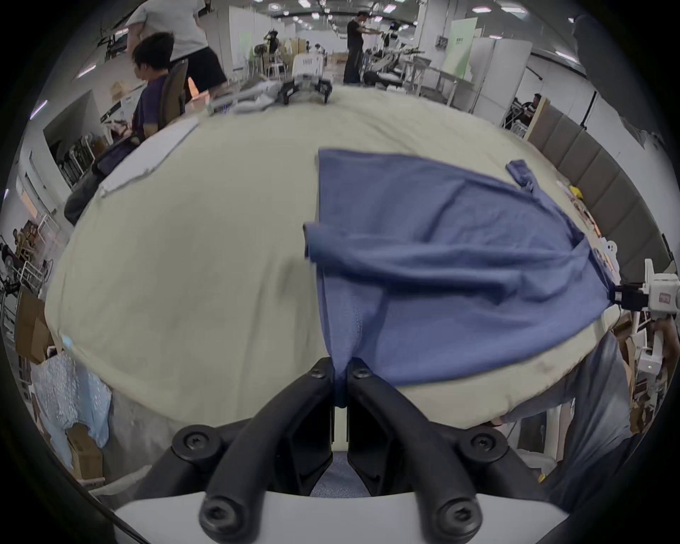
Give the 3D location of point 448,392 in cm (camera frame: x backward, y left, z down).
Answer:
(-14.0, -9.6, 10.6)

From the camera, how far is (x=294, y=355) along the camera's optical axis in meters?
0.15

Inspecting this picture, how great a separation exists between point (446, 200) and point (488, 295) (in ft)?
0.45

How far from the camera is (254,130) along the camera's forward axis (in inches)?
13.22

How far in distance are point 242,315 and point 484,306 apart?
0.766 feet

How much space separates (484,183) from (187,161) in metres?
0.55

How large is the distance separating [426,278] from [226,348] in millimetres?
186

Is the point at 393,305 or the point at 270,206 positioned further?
the point at 270,206

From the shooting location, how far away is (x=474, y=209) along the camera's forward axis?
0.790ft

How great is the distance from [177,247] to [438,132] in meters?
0.63

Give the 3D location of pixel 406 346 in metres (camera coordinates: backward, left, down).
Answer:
(-0.154, -0.055, 0.061)

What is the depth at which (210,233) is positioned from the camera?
18.8 centimetres

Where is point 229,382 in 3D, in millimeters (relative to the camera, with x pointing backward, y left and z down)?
(-131, 90, 89)

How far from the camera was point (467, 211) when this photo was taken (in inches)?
9.30

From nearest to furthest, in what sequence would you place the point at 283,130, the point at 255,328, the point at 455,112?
the point at 255,328, the point at 283,130, the point at 455,112

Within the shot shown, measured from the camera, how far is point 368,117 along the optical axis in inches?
16.51

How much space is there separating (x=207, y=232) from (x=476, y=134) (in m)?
0.83

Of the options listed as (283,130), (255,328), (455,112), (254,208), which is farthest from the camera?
(455,112)

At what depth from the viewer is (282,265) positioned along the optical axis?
18.0cm

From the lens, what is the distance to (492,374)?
5.72 inches

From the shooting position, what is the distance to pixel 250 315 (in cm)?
15.7

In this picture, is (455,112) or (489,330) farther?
(455,112)

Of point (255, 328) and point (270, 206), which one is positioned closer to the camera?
point (255, 328)
